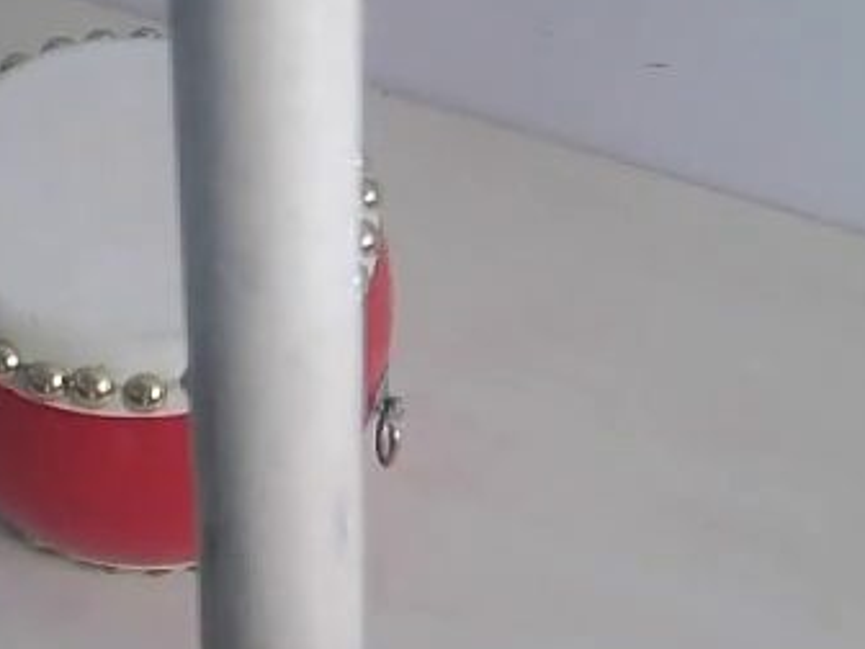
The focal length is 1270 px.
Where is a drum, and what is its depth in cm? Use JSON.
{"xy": [34, 258], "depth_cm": 30.2}
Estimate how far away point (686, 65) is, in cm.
43.0
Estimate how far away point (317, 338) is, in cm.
9.4
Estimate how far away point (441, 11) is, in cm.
44.7
